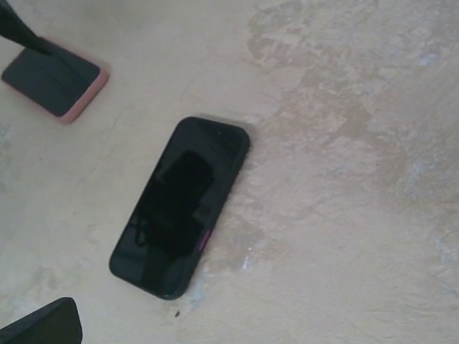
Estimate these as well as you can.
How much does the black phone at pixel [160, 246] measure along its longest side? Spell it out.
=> six inches
